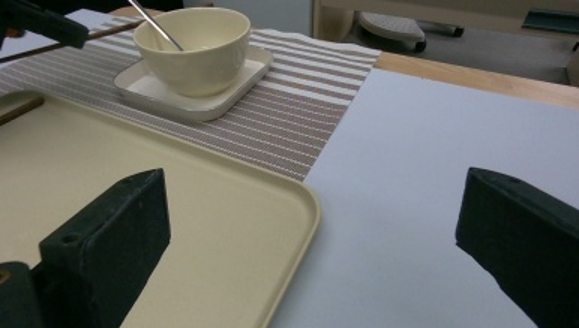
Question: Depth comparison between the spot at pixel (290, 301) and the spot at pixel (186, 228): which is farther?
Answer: the spot at pixel (186, 228)

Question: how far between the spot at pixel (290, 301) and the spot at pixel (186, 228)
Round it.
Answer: 9 cm

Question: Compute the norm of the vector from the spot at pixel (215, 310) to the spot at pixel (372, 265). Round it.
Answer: 10 cm

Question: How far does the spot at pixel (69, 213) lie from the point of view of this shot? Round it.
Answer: 25 cm

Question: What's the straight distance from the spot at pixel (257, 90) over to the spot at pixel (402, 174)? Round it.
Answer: 19 cm

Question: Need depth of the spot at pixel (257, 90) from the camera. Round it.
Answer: 38 cm

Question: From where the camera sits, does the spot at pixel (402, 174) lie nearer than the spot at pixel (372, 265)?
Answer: no

